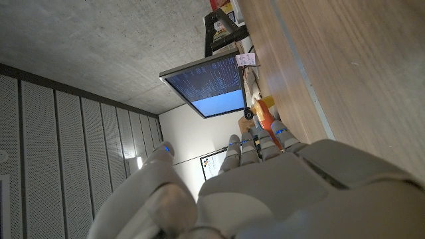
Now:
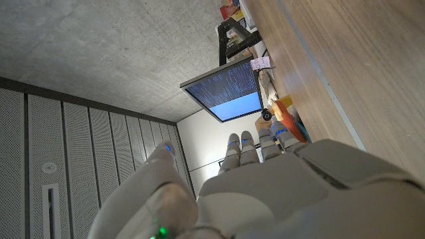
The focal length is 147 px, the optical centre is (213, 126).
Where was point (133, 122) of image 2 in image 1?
[109, 111]
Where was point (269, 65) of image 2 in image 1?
[254, 63]
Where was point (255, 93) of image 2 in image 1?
[240, 90]
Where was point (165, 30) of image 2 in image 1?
[148, 12]
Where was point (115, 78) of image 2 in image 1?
[88, 60]
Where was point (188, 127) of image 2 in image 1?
[171, 121]
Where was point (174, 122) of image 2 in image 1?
[156, 114]
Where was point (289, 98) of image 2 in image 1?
[271, 98]
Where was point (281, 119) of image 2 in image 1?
[263, 119]
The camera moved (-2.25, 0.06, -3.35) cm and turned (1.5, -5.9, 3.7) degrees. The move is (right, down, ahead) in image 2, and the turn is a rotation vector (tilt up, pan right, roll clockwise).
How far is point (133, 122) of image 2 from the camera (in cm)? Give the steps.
Match in image 1: (109, 111)
Lens distortion: small
With the camera's turn undone = (109, 111) rotated by (-1.5, 5.9, -3.7) degrees = (130, 122)
Parallax in x = 130 - 133 = -3 px, too small to triangulate
Depth ≈ 183.8 cm
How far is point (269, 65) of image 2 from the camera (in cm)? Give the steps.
Match in image 1: (254, 63)
Lens distortion: small, but non-square pixels can throw off triangulation
Depth ≈ 65.5 cm
